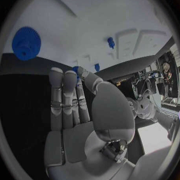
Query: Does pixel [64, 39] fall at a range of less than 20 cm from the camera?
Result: Yes.
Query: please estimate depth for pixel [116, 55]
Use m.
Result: Approximately 0.163 m.
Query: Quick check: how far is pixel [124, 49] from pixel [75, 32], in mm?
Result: I get 139 mm.
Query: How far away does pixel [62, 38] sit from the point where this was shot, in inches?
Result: Maybe 2.9 in.
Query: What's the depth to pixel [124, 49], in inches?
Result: Somewhere near 4.8 in.
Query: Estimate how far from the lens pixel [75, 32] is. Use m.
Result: Close to 0.073 m.
